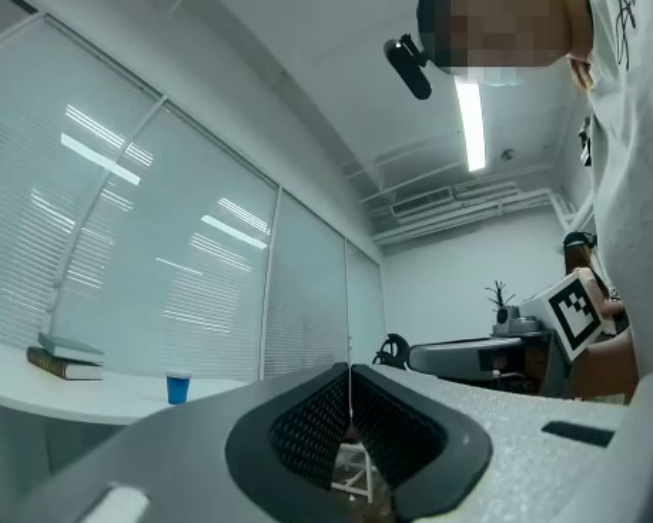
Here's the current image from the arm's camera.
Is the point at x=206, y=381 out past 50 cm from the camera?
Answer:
Yep.
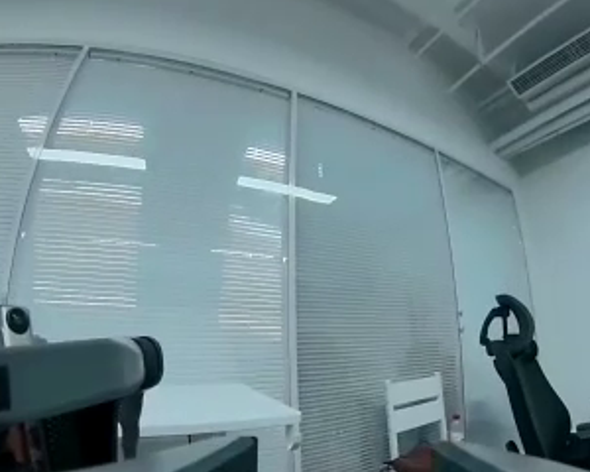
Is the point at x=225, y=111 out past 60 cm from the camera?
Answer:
Yep.
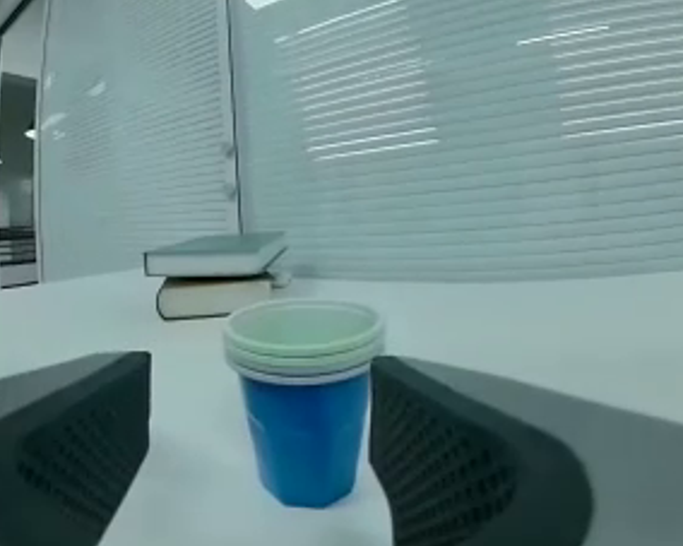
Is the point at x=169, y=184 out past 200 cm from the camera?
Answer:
Nope.
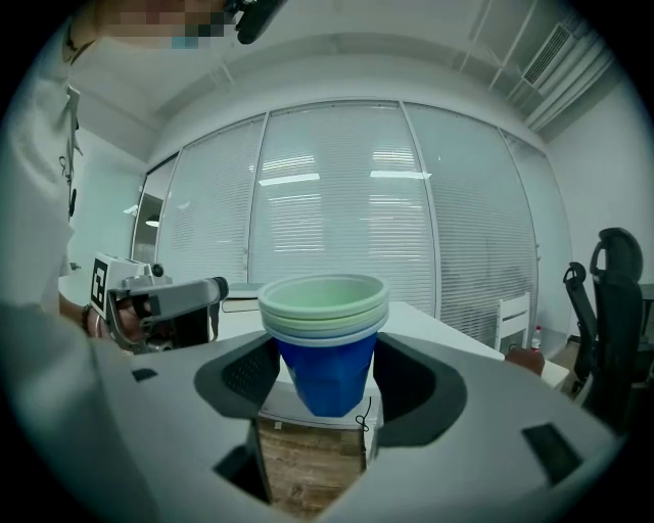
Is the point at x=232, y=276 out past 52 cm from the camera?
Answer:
Yep.
